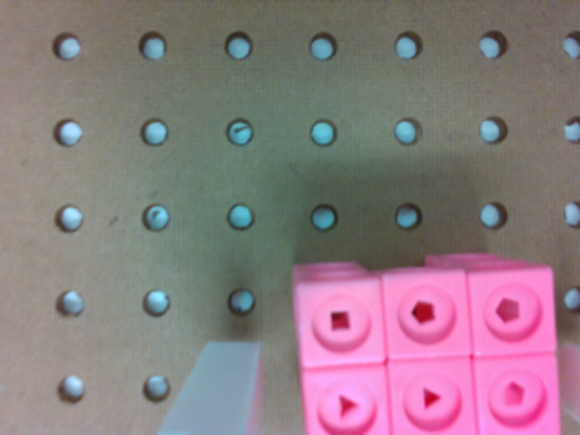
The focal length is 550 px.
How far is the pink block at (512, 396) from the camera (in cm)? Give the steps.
True span ≈ 1.8 cm
Edges: (477, 399), (556, 394)
Span in pixels = sqrt((556 - 477)^2 + (399 - 394)^2) = 79 px
Depth = focal length * true span / span in pixels = 550 * 1.8 / 79 = 12.5 cm
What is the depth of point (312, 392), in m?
0.126
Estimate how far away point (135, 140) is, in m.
0.164
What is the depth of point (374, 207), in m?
0.166
